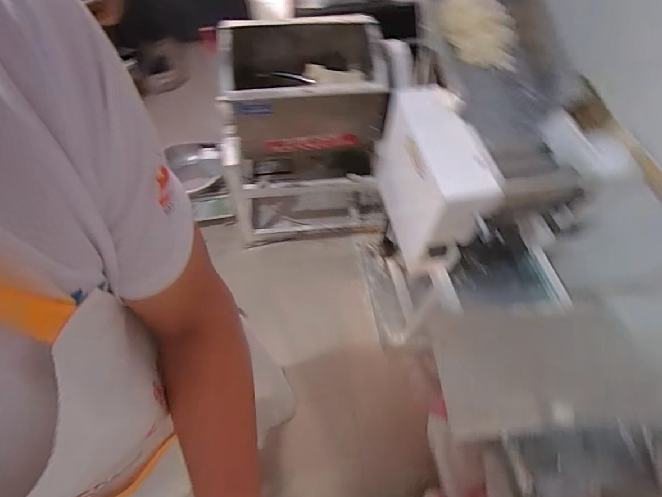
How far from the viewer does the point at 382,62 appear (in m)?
1.19

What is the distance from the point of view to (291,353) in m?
1.71

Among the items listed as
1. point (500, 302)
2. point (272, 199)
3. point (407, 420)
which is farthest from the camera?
point (272, 199)

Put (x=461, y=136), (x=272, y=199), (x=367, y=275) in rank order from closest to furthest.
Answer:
1. (x=461, y=136)
2. (x=367, y=275)
3. (x=272, y=199)

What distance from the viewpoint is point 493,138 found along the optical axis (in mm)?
1008

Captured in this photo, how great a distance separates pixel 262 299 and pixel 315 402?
1.779ft

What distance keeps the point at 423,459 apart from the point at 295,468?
1.666ft

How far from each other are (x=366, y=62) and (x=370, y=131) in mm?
297

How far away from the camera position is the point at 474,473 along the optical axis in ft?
4.00

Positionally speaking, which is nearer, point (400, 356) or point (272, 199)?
point (400, 356)

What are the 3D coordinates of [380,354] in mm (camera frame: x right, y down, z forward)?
(219, 472, 1591)

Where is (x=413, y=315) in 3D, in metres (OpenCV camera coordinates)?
(0.356, 0.291, 1.546)

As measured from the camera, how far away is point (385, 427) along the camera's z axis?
57.62 inches

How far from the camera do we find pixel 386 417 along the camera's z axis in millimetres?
1480

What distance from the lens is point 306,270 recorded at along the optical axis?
1768 millimetres

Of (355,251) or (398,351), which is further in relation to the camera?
(355,251)

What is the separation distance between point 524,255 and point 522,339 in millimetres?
278

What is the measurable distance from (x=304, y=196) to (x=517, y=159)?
116.3 cm

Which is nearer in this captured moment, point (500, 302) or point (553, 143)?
point (553, 143)

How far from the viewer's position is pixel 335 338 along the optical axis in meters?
1.68

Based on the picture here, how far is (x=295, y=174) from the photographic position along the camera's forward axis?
208.2 centimetres

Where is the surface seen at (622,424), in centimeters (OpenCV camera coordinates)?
(66.4, 40.1, 81.3)

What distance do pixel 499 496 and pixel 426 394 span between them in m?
0.40
